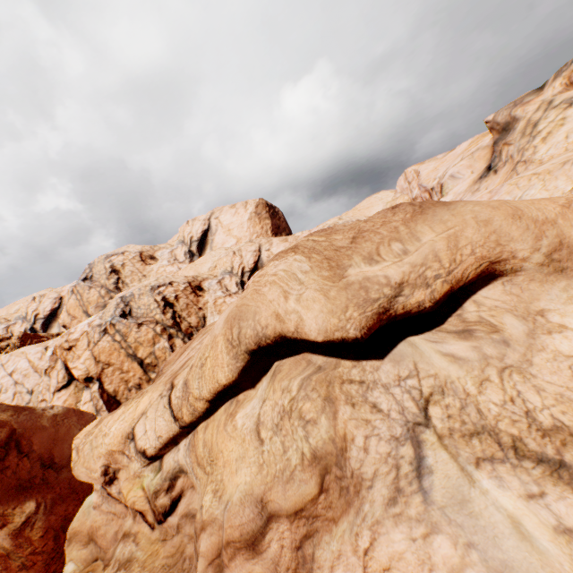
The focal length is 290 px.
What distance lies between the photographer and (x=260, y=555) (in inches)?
285

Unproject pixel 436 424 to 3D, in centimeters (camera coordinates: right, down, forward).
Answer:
(330, 305, 631)

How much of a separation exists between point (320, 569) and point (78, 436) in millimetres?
11701

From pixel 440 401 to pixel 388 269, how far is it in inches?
132

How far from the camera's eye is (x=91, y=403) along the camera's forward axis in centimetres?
3575

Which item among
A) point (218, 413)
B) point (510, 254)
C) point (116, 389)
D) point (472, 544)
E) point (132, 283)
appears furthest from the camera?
point (132, 283)

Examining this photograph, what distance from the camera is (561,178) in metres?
13.6

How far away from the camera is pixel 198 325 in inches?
1645

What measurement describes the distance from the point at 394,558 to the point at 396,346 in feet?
14.4

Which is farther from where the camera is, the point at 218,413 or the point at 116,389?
the point at 116,389

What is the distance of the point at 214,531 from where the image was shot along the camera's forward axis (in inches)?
328

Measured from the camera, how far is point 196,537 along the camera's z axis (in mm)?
8930

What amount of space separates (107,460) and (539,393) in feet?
47.4

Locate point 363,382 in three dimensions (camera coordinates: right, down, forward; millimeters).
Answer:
(2115, 2628, 7824)

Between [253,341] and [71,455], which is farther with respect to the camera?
[71,455]

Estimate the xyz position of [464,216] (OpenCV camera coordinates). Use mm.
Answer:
(4618, -1826, 7445)

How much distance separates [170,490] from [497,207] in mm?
13585

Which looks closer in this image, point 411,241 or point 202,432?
point 411,241

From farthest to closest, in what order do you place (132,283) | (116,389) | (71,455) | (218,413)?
(132,283) → (116,389) → (71,455) → (218,413)

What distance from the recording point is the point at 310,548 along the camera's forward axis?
6.58 metres

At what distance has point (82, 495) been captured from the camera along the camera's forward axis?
57.2 ft

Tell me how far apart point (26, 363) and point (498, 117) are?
243 ft

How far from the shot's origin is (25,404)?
152 feet
